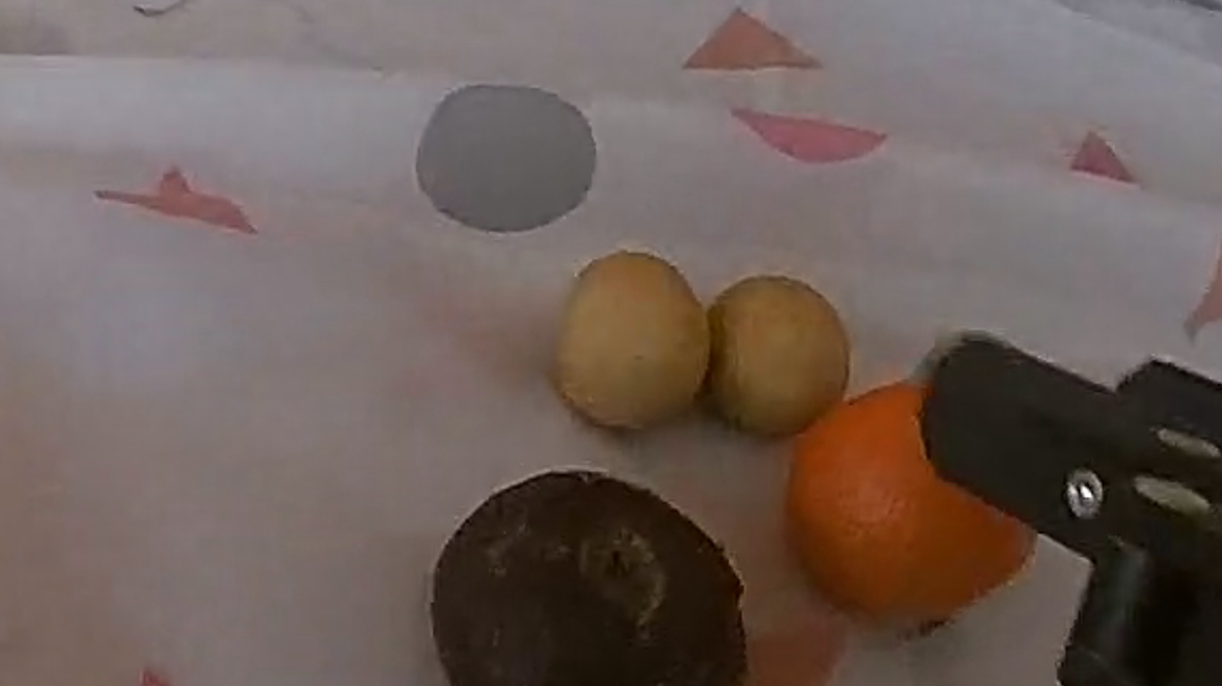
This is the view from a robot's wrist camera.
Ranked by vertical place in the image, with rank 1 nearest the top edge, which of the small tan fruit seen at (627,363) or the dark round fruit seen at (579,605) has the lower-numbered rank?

The small tan fruit

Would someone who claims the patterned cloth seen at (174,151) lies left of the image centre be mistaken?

No

